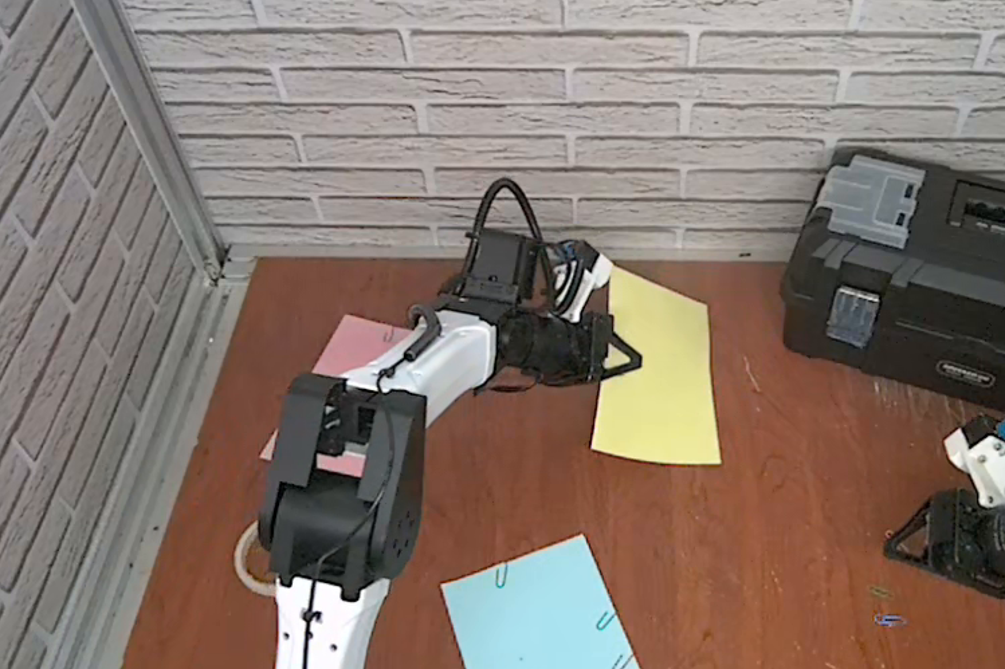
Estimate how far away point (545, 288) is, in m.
0.991
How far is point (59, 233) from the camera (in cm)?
94.0
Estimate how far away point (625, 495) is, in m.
1.012
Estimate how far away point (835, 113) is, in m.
1.115
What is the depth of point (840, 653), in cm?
90.9
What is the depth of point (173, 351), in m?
1.179
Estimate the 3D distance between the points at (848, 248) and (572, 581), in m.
0.437
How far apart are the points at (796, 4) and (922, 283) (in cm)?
31.7
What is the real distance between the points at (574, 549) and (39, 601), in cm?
50.9
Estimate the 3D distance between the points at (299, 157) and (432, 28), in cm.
25.0
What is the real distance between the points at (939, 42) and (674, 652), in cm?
69.3
